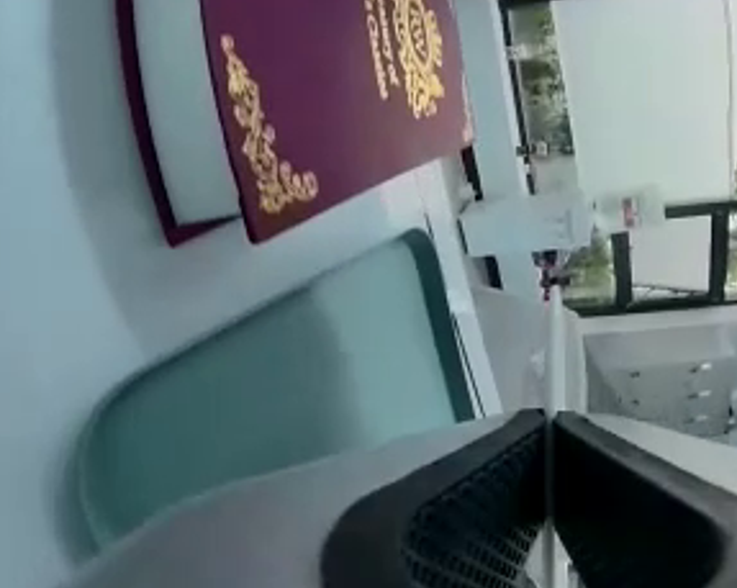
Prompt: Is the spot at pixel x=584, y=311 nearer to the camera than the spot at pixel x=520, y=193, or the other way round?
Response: the spot at pixel x=520, y=193

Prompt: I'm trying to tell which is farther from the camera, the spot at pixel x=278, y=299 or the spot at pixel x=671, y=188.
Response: the spot at pixel x=671, y=188

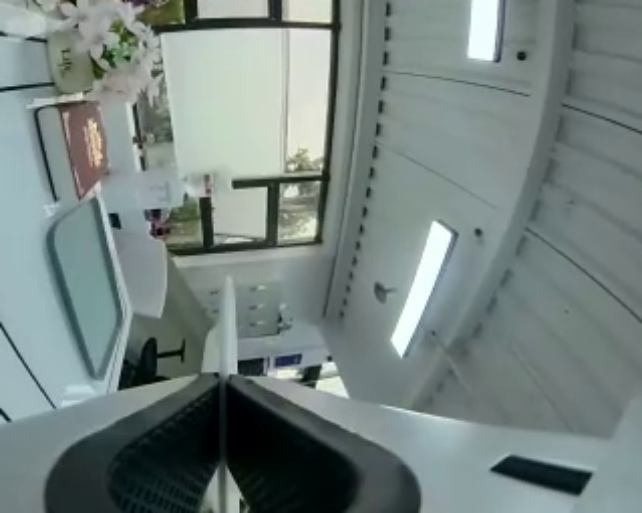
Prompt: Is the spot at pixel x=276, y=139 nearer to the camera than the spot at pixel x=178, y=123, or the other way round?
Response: the spot at pixel x=178, y=123

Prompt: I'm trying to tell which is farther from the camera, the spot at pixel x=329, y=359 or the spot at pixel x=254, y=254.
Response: the spot at pixel x=329, y=359

